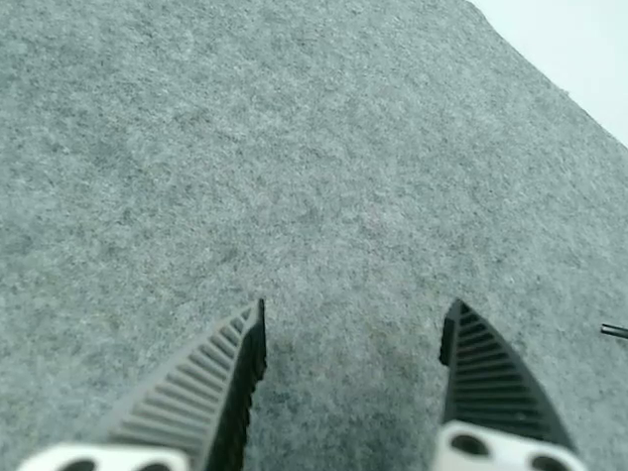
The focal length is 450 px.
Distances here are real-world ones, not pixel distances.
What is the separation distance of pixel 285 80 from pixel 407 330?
154 millimetres

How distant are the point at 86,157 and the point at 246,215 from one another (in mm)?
70

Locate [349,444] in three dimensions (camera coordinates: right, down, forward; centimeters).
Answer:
(1.4, 8.3, 17.8)

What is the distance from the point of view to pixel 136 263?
0.175 meters

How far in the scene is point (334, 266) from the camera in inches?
8.37

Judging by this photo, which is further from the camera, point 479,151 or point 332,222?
point 479,151

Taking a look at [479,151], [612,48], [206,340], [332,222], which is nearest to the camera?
[206,340]

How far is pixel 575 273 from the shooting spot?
0.948 feet

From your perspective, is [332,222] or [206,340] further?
[332,222]

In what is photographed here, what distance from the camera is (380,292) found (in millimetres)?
217

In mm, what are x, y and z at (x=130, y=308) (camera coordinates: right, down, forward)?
(-68, 27, 167)

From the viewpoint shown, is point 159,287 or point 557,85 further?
point 557,85

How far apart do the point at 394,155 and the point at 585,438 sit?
0.181 metres

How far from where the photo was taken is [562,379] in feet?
0.791

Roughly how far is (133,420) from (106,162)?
0.458ft

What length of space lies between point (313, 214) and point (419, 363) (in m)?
0.086

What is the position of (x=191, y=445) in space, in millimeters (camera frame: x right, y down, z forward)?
(-21, 36, 77)

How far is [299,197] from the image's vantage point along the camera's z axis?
222 mm

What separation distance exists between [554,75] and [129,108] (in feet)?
1.196

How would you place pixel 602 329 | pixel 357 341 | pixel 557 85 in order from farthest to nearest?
1. pixel 557 85
2. pixel 602 329
3. pixel 357 341

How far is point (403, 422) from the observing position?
0.628 feet

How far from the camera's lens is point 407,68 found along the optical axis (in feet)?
1.025

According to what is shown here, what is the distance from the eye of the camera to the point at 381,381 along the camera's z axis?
0.196 metres
